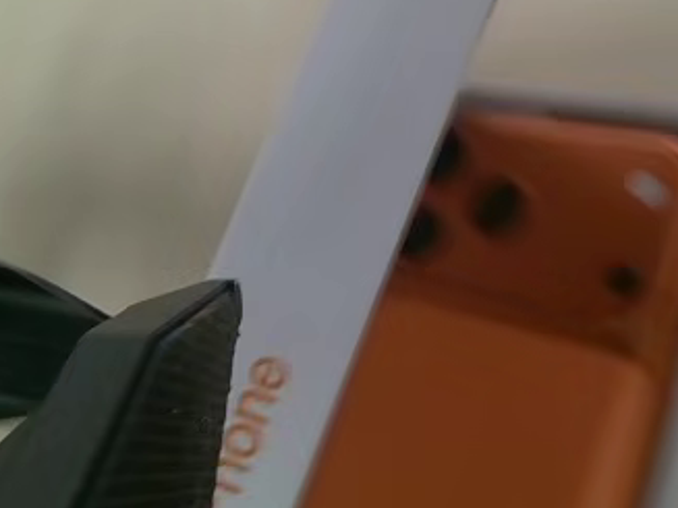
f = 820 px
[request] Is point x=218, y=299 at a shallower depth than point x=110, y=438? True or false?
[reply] false
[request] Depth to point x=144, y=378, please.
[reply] about 7.2 centimetres
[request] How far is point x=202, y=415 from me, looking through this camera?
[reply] about 8.6 centimetres
